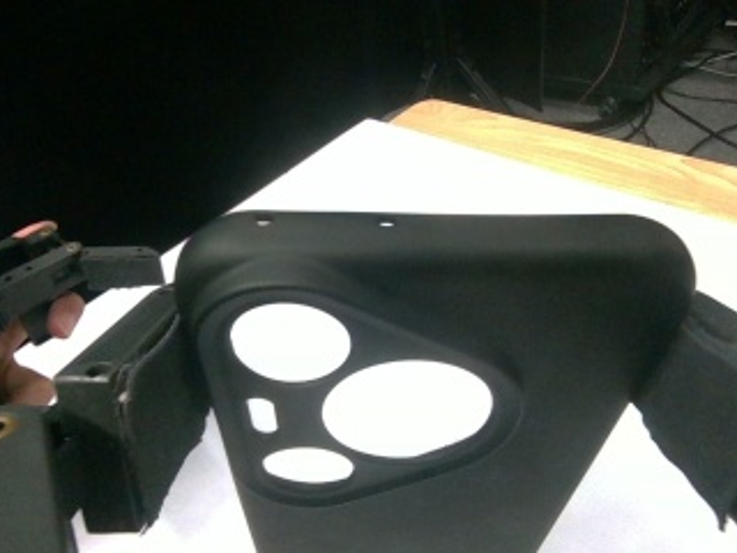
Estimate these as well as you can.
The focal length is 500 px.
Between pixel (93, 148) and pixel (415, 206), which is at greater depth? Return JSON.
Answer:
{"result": "pixel (93, 148)"}
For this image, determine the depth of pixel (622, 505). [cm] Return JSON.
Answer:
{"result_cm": 24.2}
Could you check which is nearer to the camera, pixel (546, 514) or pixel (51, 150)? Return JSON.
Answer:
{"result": "pixel (546, 514)"}
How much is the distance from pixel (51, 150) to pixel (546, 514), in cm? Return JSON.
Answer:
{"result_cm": 114.3}
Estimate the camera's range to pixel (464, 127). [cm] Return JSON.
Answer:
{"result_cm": 56.5}
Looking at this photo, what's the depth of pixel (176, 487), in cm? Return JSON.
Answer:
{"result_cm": 30.6}
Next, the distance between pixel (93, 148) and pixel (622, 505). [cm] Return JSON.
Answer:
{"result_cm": 112.8}
